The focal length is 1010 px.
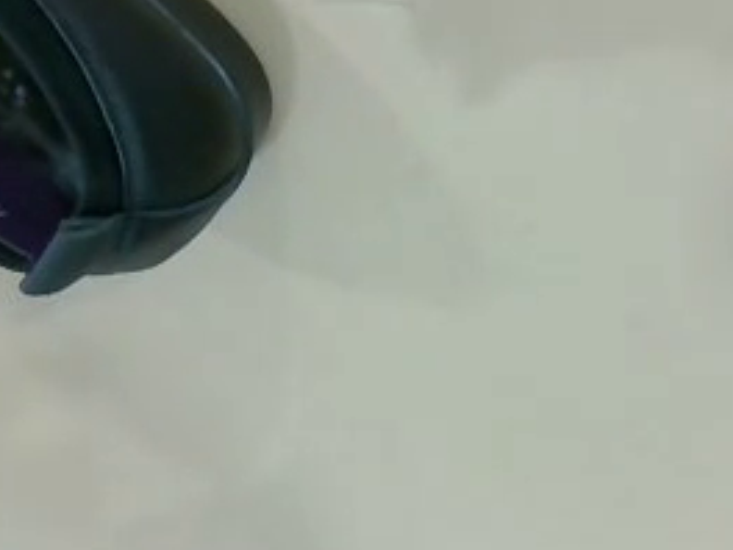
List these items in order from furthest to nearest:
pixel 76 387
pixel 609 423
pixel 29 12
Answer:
1. pixel 76 387
2. pixel 609 423
3. pixel 29 12

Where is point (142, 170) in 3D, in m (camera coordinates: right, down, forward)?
(-0.055, -0.026, 0.243)

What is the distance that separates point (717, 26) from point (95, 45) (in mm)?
169

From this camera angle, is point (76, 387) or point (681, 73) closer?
point (681, 73)

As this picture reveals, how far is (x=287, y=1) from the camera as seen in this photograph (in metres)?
0.29

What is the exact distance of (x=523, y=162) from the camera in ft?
0.99

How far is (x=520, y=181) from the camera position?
11.97 inches

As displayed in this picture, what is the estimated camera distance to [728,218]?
293 mm

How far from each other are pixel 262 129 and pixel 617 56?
0.363ft

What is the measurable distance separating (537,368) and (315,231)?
86mm

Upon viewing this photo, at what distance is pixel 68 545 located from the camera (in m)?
0.43

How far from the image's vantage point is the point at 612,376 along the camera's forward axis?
327 mm

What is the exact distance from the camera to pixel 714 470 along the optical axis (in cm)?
33.6

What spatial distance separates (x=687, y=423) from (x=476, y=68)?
0.14m

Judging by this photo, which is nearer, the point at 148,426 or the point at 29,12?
the point at 29,12

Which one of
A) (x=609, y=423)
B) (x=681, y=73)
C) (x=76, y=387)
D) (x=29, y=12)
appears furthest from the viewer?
(x=76, y=387)

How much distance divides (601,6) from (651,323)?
10.4 cm

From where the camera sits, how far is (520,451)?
349 mm

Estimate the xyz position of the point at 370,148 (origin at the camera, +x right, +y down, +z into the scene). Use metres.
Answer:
(0.001, -0.039, 0.310)

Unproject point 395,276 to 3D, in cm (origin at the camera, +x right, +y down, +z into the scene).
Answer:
(0.9, 0.0, 32.8)

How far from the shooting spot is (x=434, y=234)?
31.8cm
